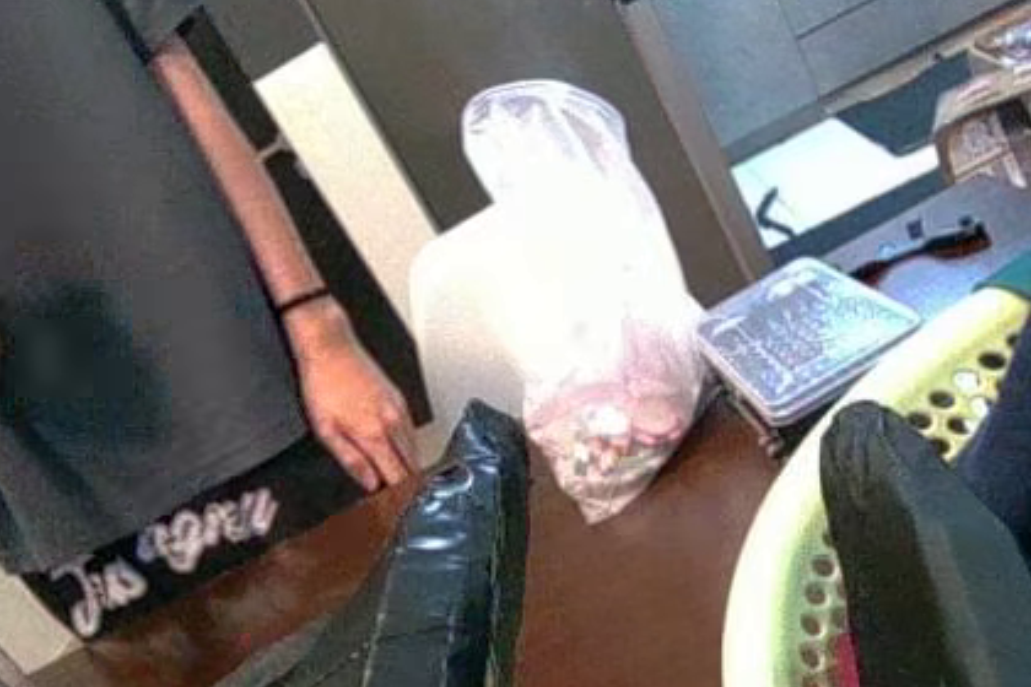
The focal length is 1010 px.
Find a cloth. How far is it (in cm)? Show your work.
Location: (295, 491)
Edges: (51, 613), (342, 469)
Apparent size = sqrt((342 - 51)^2 + (613 - 469)^2) = 325 px
Actual size ≈ 24.0 cm
Depth = focal length * actual size / apparent size = 1010 * 24.0 / 325 = 74.6 cm
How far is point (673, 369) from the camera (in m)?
0.561
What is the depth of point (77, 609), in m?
0.752
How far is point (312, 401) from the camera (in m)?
0.776
